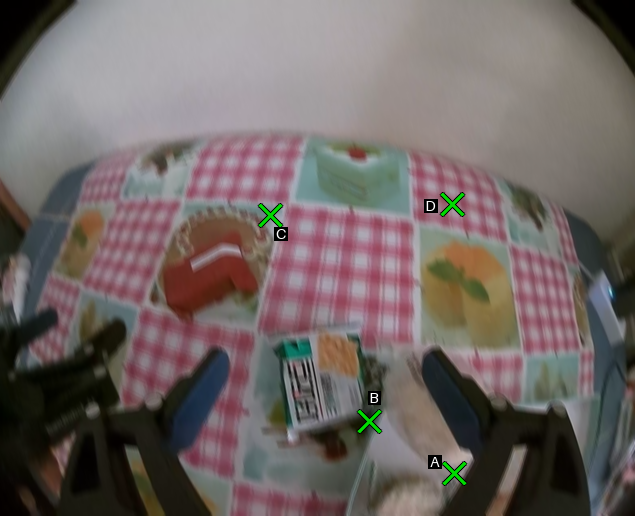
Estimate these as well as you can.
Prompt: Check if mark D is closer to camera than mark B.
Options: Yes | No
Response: No

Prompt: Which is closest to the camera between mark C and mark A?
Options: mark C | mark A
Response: mark A

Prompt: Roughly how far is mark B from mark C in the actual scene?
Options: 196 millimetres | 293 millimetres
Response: 196 millimetres

